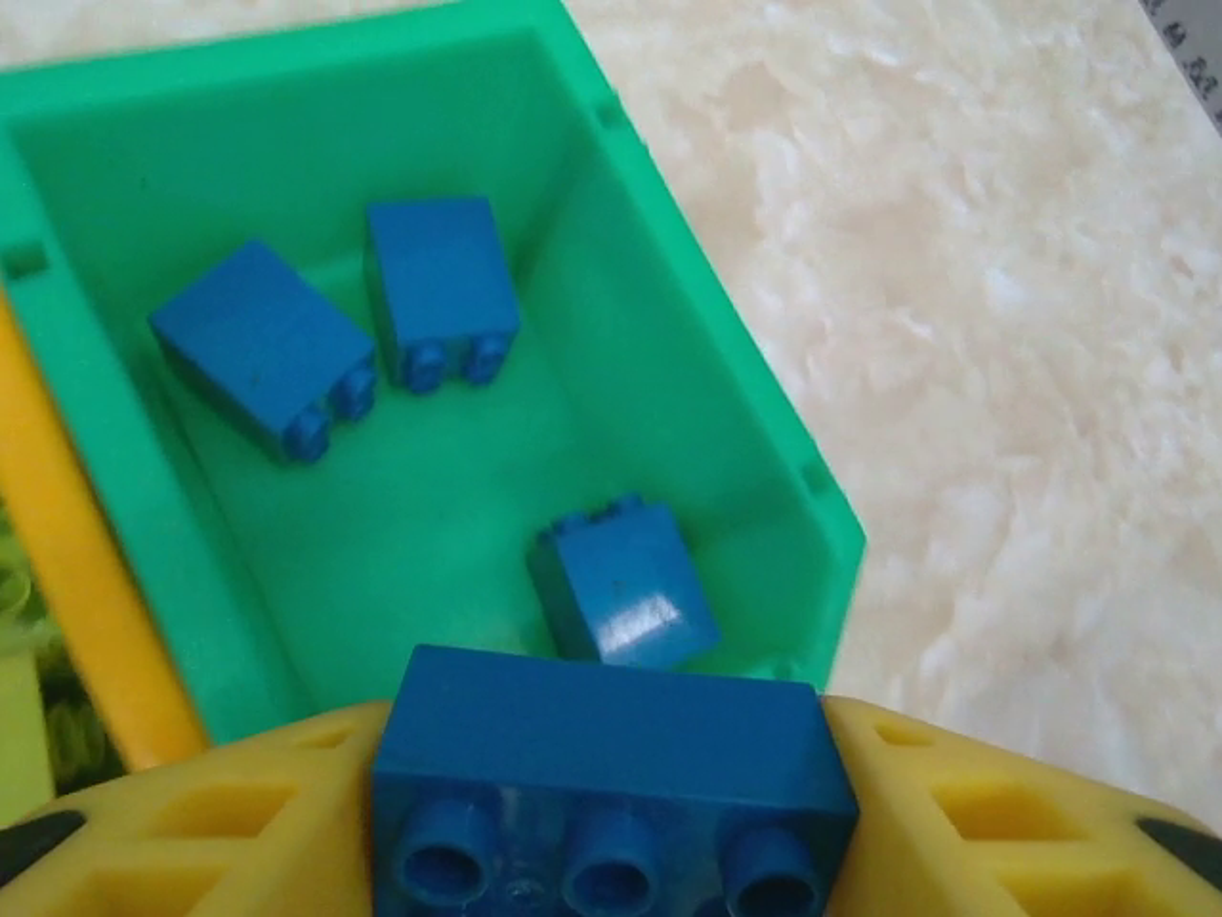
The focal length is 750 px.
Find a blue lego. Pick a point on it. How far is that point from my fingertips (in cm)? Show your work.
Where the fingertips would meet: pixel (604, 739), depth ≈ 9.4 cm
Blue lego: pixel (548, 788), depth ≈ 7.0 cm
Ahead = object depth - fingertip depth = 7.0 - 9.4 = -2.4 cm
Right of the fingertips ≈ -0.5 cm
Down from the fingertips ≈ -0.4 cm
Total distance = sqrt(ahead^2 + right^2 + down^2) = sqrt((-2.4)^2 + (-0.5)^2 + (-0.4)^2) = 2.5 cm
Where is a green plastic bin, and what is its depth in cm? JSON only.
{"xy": [294, 583], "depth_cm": 18.7}
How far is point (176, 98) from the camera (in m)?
0.14
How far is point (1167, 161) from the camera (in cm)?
34.9
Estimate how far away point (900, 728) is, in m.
0.08
